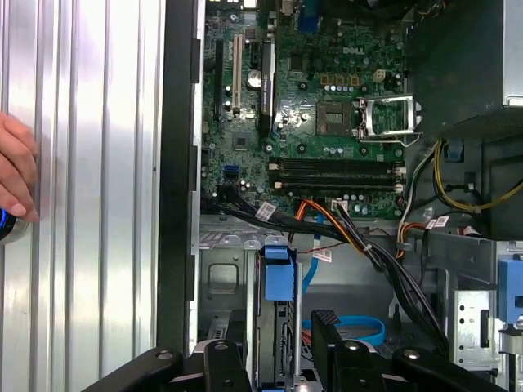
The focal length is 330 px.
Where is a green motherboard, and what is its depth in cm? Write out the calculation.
Position in the image: (302, 157)
Edges: (298, 201), (307, 31)
Size in the image = √((307 - 298)² + (201 - 31)²) = 170 px
Physical size ≈ 20.6 cm
Depth = focal length × physical size / size in the image = 330 × 20.6 / 170 = 40.0 cm
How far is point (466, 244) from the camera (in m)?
0.278
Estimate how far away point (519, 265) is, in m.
0.237
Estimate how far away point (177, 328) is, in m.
0.219
